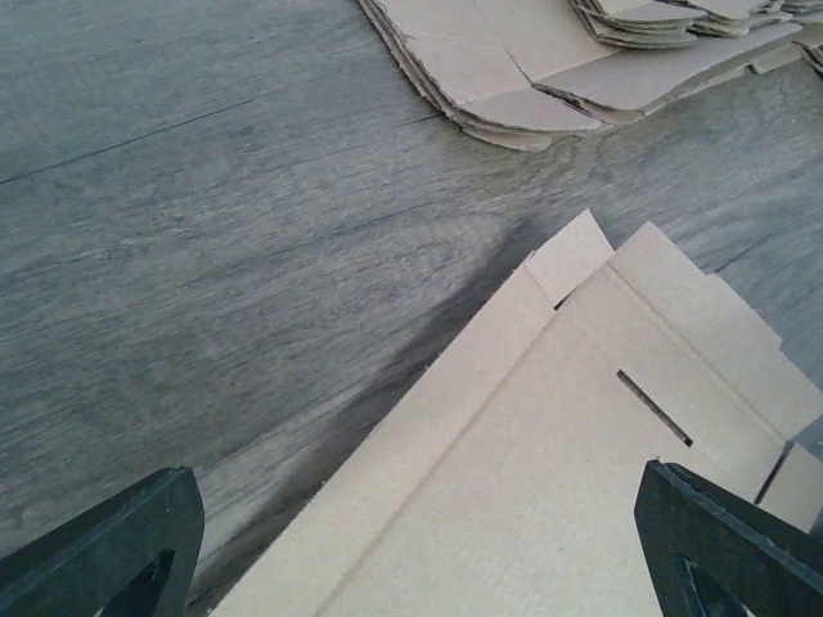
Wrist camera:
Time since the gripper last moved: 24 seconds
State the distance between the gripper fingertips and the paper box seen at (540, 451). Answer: Around 13.5 centimetres, I'd say.
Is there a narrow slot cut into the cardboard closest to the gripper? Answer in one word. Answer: Yes
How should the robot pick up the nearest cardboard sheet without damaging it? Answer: Grip it gently by an edge and lift slowly so that the cardboard does not bend or tear.
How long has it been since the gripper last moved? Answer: It has been 24 seconds since the gripper last moved.
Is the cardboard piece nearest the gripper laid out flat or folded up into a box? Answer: It is laid out flat.
